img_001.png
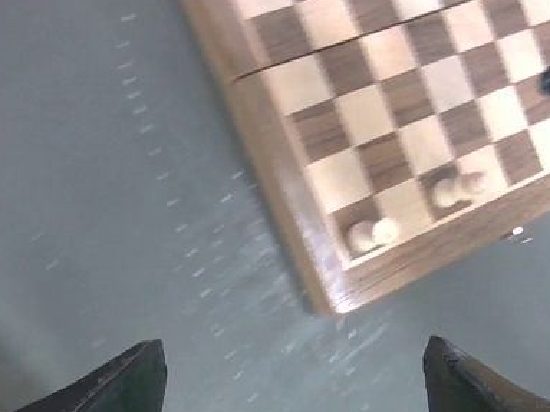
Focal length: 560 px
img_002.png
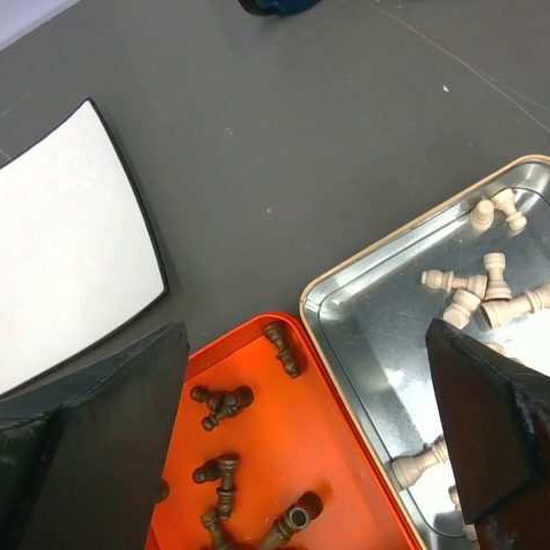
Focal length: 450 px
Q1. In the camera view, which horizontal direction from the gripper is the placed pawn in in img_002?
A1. Right

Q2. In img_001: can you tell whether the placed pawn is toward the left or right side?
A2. Right

